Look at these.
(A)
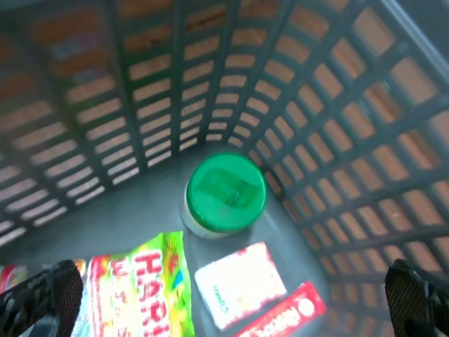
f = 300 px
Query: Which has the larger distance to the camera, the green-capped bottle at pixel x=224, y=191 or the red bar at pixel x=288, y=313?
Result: The red bar
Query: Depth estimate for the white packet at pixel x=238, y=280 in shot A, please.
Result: 29.0 centimeters
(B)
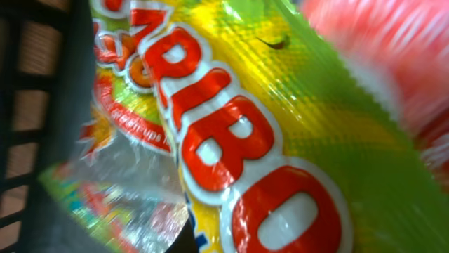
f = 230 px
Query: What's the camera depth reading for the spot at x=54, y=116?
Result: 14.9 centimeters
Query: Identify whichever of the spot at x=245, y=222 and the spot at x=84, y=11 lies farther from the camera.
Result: The spot at x=84, y=11
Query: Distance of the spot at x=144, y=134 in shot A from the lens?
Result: 24.8 centimeters
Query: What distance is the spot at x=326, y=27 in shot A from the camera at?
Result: 17.8 centimeters
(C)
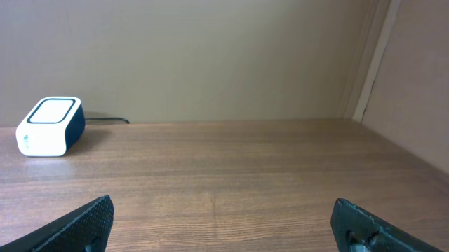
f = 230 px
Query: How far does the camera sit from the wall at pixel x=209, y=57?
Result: 58.4 centimeters
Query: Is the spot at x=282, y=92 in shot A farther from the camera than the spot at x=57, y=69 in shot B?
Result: Yes
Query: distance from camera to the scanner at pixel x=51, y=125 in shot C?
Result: 44.1 centimeters
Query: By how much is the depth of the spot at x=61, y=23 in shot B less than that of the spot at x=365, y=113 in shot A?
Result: 6.2 centimeters
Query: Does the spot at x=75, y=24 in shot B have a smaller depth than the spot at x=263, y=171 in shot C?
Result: Yes
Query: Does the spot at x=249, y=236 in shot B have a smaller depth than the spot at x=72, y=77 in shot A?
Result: Yes
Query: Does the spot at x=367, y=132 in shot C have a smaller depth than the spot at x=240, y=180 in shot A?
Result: No
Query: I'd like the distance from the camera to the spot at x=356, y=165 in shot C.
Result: 48.5 centimeters
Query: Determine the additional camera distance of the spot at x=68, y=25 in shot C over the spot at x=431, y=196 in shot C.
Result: 9.8 centimeters
